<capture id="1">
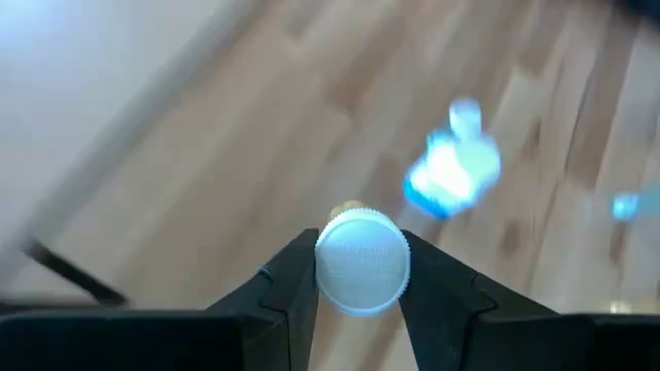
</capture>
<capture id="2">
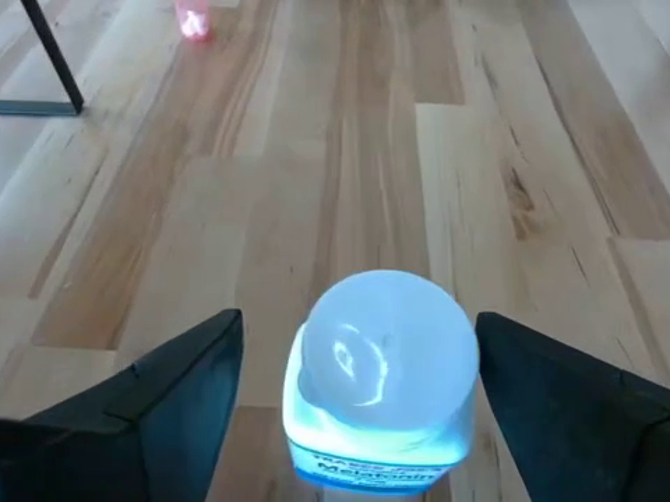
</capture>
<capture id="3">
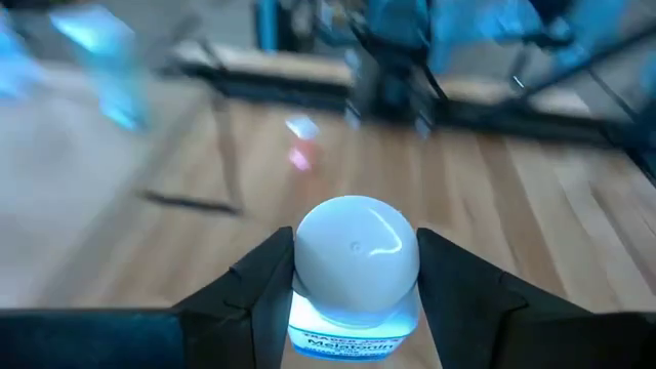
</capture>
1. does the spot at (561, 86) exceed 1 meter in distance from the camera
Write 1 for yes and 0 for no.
0
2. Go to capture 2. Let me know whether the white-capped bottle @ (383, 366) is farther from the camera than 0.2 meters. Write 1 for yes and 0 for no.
0
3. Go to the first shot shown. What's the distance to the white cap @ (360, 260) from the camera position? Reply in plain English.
The distance from the camera to the white cap @ (360, 260) is 0.087 meters.
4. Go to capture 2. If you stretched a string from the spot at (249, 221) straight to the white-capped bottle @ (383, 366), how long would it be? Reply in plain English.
Going straight from the spot at (249, 221) to the white-capped bottle @ (383, 366) covers 0.146 meters.
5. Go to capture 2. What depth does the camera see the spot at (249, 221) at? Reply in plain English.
Along the camera's viewing axis, the spot at (249, 221) is 0.226 meters out.
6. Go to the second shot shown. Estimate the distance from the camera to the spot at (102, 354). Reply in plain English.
Looking through the camera, the spot at (102, 354) is about 0.183 meters away.
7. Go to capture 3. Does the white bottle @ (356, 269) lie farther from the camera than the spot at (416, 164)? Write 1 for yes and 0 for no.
0
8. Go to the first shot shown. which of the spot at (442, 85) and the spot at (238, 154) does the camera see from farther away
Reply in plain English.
Of the spot at (442, 85) and the spot at (238, 154), the one farther from the camera is the spot at (442, 85).
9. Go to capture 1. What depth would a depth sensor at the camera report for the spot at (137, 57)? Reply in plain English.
The estimated depth of the spot at (137, 57) from the camera is 0.321 meters.
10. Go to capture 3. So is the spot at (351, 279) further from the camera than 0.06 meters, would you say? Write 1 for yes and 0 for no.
1
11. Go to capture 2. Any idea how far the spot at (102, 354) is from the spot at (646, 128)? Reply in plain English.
The distance of the spot at (102, 354) from the spot at (646, 128) is about 0.322 meters.
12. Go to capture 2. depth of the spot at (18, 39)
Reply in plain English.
The spot at (18, 39) lies at roughly 0.322 meters from the camera.
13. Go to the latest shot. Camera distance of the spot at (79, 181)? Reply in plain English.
The spot at (79, 181) has a depth from the camera of 0.380 meters.
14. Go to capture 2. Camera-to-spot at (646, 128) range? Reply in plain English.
The spot at (646, 128) lies at roughly 0.276 meters from the camera.
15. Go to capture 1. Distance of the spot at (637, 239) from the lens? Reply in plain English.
By my estimate, the spot at (637, 239) is 0.348 meters from the camera.
